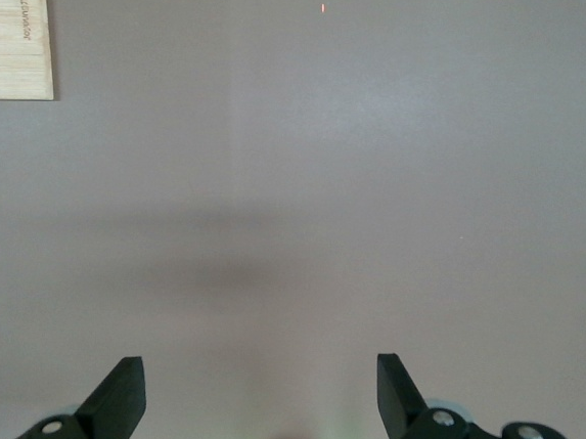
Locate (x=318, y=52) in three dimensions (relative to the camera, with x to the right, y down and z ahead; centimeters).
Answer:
(3.8, -25.1, 59.3)

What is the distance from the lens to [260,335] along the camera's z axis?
2.201 feet

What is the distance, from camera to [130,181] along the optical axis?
0.630 m

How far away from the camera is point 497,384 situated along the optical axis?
0.677 m

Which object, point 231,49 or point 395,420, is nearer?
point 395,420

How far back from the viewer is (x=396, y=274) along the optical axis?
2.127ft

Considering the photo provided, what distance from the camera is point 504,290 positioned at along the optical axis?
649 mm

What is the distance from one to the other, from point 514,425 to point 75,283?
0.706 metres

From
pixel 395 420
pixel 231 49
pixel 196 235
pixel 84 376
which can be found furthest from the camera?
pixel 84 376

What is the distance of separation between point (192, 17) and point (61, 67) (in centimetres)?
21.9

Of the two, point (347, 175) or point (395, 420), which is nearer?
point (395, 420)

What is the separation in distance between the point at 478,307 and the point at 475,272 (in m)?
0.060

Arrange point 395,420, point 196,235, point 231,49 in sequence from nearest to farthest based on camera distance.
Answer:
point 395,420 < point 231,49 < point 196,235

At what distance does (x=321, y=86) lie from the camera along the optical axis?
1.971ft

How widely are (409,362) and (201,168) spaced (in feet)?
1.556

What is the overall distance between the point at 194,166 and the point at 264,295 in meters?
0.238

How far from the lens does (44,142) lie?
62.2 centimetres

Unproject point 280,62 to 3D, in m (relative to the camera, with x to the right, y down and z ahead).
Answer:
(-0.019, -0.237, 0.596)

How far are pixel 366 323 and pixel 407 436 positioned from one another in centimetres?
57.6

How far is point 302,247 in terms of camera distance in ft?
2.111

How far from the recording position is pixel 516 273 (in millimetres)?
644

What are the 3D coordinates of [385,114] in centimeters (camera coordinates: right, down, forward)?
(14.1, -16.1, 60.6)
